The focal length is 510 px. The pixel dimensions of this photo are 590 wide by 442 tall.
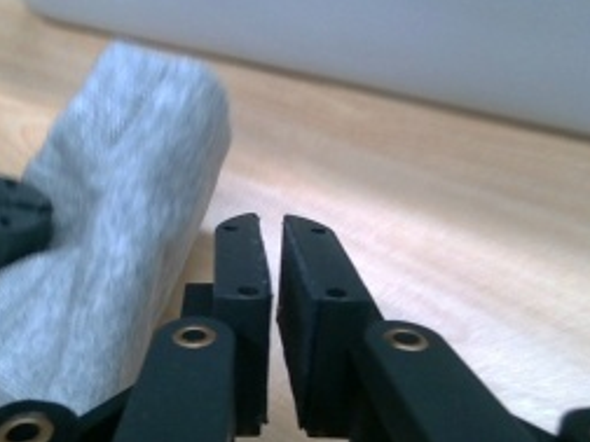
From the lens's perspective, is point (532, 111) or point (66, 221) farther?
point (532, 111)

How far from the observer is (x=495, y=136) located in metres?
0.171

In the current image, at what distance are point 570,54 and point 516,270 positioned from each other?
0.192 feet

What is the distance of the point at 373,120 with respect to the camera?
0.179 metres

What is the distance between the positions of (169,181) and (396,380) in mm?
57

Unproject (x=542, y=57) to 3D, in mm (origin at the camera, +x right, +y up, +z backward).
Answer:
(66, 44, -150)

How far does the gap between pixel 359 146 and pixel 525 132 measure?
0.168ft

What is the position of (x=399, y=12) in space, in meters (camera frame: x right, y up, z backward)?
(0.029, 0.060, -0.155)

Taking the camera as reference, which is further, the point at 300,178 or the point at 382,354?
the point at 300,178

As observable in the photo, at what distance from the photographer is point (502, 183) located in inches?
6.33

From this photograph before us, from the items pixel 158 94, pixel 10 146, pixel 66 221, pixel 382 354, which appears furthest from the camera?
pixel 10 146

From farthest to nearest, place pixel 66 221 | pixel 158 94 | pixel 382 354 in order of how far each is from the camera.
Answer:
pixel 66 221, pixel 158 94, pixel 382 354

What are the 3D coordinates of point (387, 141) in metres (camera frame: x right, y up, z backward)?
(0.029, 0.026, -0.173)

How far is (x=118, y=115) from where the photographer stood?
97 mm

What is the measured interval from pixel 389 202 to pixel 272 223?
3.6 centimetres

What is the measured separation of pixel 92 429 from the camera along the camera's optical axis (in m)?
0.057

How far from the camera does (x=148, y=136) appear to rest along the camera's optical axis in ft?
0.306

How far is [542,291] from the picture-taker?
0.140 meters

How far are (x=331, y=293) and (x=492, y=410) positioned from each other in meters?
0.026

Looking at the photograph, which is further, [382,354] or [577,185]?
[577,185]

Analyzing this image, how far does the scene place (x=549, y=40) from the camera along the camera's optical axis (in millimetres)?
145

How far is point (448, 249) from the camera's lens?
14.8cm

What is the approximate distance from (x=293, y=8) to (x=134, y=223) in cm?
10.3
